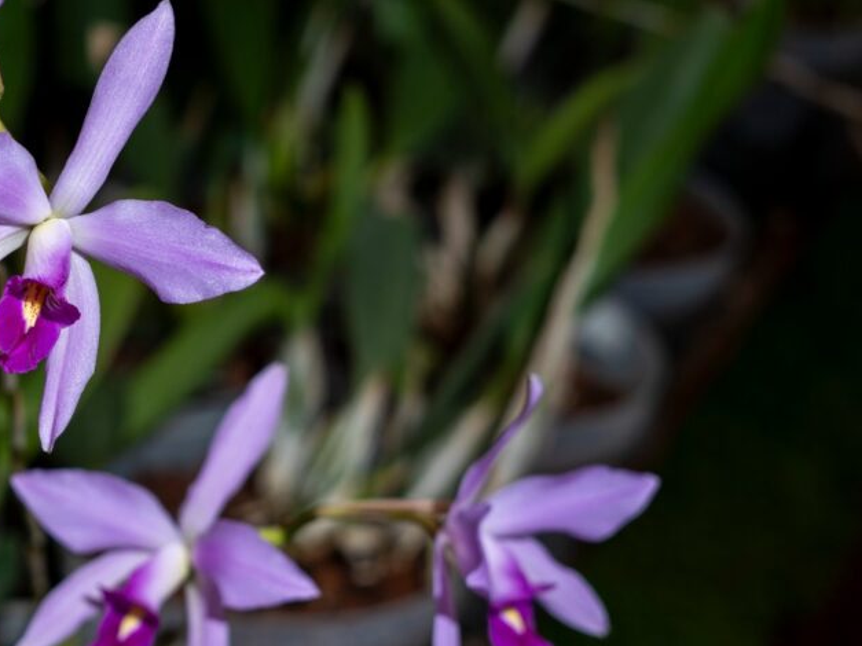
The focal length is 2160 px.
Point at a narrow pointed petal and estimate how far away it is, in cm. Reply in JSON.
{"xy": [116, 110], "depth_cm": 42.4}
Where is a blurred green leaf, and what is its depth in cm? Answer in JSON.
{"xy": [681, 117], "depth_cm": 73.2}
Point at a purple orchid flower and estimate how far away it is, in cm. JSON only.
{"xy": [66, 237], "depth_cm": 43.4}
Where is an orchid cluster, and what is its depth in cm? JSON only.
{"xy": [59, 294], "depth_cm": 43.1}
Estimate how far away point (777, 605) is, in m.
1.074
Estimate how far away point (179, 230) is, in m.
0.426
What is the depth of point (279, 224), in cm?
100.0
